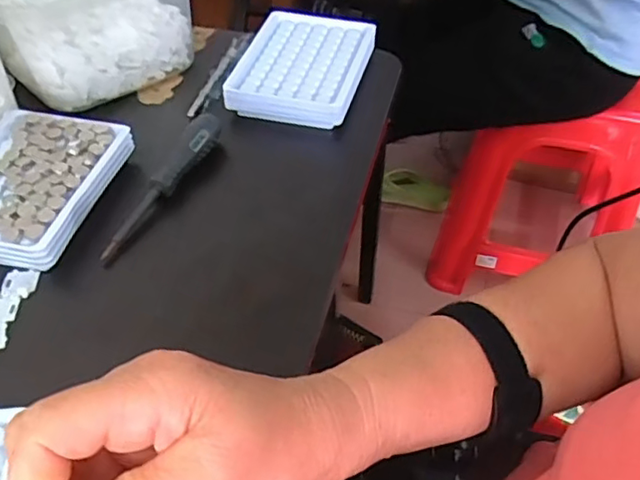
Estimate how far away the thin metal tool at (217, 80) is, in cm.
50.9
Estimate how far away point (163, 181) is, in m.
0.404
